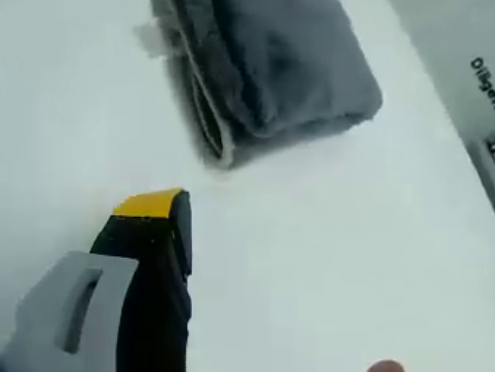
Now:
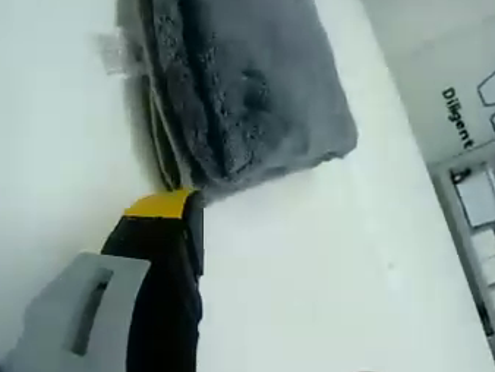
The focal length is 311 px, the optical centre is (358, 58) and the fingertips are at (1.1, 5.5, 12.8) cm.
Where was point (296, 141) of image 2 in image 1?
[321, 97]
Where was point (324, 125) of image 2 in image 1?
[347, 84]
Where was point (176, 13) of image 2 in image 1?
out of view
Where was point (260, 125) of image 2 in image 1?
[287, 81]
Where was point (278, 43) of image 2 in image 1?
[297, 16]
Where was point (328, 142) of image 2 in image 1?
[352, 100]
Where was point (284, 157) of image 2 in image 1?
[311, 111]
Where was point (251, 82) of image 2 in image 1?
[276, 48]
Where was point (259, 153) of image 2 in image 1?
[288, 106]
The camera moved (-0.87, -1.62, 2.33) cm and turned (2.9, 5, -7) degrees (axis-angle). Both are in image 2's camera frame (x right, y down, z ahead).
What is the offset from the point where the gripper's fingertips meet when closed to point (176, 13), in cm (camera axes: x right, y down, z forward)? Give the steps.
Match in image 1: out of view, so can't triangulate
Depth by eye: about 13.9 cm
Right of the camera: about -9.4 cm
Down from the camera: about -2.3 cm
Offset = (right, down, depth) - fingertips = (-9.4, -2.3, 13.9) - (1.1, 5.5, 12.8) = (-10.5, -7.8, 1.1) cm
Is that point where the fingertips would close? no
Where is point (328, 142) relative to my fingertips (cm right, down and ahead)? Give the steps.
Match in image 1: (352, 100)
Lens distortion: too large to triangulate
Depth by eye: about 19.6 cm
Right of the camera: about -1.9 cm
Down from the camera: about 5.5 cm
Offset = (right, down, depth) - fingertips = (-1.9, 5.5, 19.6) - (1.1, 5.5, 12.8) = (-3.0, 0.0, 6.8) cm
Is that point where the fingertips would close? no
